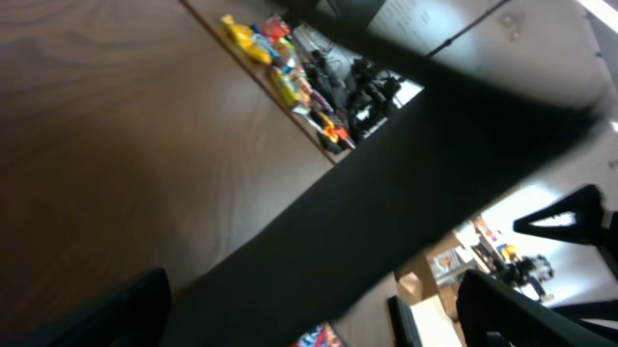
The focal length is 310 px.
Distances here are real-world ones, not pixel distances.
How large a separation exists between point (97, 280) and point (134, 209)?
3.03 inches

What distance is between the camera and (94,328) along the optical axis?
66 mm

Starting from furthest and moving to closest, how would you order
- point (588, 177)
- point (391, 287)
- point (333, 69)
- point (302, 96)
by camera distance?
point (588, 177), point (333, 69), point (302, 96), point (391, 287)

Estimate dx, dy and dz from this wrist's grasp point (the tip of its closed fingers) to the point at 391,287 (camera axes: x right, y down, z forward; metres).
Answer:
(0.187, 0.231, 0.627)

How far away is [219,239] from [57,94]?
0.216 m

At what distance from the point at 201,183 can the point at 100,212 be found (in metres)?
0.137

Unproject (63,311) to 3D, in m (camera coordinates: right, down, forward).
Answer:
(-0.165, 0.093, 0.206)

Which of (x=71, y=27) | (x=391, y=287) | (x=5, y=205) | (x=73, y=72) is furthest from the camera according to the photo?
(x=391, y=287)

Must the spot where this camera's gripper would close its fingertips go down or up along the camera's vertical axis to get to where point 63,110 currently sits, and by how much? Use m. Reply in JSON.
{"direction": "up", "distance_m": 0.093}

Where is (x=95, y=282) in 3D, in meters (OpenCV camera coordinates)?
(-0.161, 0.082, 0.232)

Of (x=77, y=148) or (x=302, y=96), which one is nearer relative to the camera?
(x=77, y=148)

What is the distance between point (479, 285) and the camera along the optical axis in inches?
3.24

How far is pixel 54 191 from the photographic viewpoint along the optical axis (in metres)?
0.246

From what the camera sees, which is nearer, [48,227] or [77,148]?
[48,227]

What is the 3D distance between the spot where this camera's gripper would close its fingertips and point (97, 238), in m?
0.233

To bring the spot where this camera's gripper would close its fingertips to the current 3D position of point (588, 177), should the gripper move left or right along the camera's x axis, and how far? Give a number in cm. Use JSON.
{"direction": "right", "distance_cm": 284.8}

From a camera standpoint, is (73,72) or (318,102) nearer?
(73,72)

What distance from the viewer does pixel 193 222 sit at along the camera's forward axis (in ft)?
1.141

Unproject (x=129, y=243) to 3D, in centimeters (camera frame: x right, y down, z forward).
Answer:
(-15.8, 6.1, 27.2)

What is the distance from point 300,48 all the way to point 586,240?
1.356 metres

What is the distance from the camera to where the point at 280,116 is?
0.779 m

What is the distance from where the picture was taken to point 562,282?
2296mm

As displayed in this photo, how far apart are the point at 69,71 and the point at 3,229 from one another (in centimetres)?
19.4

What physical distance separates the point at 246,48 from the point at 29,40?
1.819ft

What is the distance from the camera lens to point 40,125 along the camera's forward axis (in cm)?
26.7

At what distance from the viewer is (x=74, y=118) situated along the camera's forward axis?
29.8 cm

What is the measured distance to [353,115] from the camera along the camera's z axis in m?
1.421
